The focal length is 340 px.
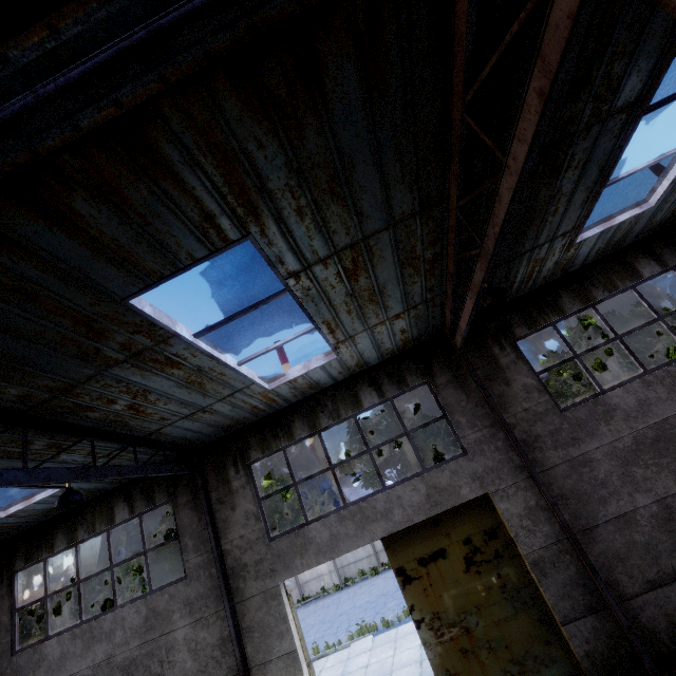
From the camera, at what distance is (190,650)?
8.34m

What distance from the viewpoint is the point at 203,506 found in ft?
30.1

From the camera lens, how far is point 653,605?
6738mm

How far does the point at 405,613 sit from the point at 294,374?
12172 millimetres

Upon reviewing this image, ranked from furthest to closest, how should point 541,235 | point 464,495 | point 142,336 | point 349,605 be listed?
1. point 349,605
2. point 464,495
3. point 541,235
4. point 142,336

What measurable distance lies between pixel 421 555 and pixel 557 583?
2796mm

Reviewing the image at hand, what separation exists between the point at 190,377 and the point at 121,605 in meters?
7.44

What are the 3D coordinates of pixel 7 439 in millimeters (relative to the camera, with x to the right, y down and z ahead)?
(-6115, 1888, 6262)

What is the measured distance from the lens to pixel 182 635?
334 inches

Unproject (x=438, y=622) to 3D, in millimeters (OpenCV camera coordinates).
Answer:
(2266, 6395, 7594)

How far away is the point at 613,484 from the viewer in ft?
24.6

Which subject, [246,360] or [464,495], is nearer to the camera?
[246,360]

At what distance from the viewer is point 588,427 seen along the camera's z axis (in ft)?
26.1

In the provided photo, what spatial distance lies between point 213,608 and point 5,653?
6.40 meters

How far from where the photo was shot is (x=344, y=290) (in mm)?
6219

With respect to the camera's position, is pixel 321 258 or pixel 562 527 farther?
pixel 562 527

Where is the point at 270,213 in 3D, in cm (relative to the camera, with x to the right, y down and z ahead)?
(-85, -158, 430)

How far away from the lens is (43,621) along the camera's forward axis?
1187 inches

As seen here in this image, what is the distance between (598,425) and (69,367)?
10.7 meters

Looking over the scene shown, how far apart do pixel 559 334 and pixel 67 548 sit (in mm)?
15203

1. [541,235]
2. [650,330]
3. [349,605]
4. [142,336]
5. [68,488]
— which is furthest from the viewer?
[650,330]

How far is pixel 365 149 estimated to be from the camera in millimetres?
4035

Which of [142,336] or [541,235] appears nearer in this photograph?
[142,336]
